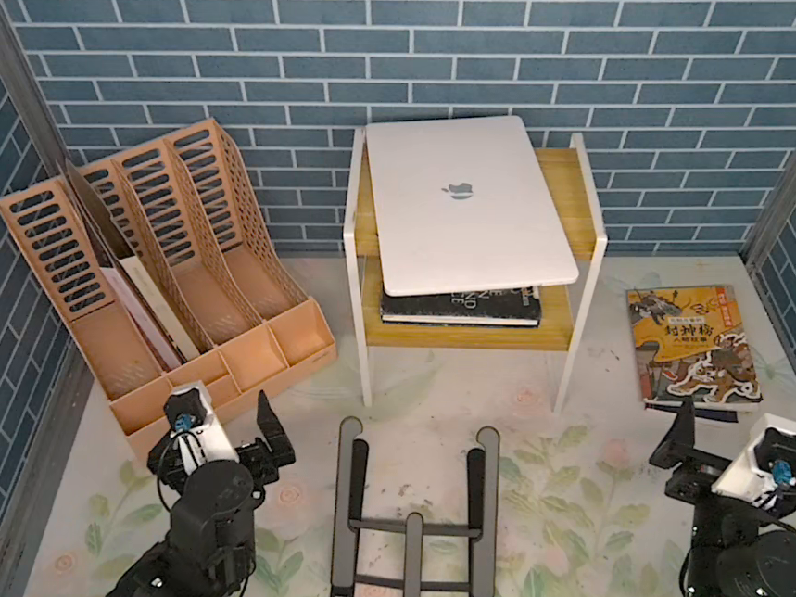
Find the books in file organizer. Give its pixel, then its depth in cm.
(170, 349), 94.0 cm
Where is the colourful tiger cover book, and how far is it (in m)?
(694, 345), 1.084 m
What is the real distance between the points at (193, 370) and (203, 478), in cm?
40.6
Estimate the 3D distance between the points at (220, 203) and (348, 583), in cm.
64.1
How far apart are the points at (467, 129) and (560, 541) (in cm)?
56.0
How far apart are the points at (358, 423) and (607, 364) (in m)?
0.44
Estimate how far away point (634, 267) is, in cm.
124.1
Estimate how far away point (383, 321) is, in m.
0.92
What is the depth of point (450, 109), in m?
1.04
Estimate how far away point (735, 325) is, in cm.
109.9
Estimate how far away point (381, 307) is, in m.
0.92
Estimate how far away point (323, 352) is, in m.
1.05
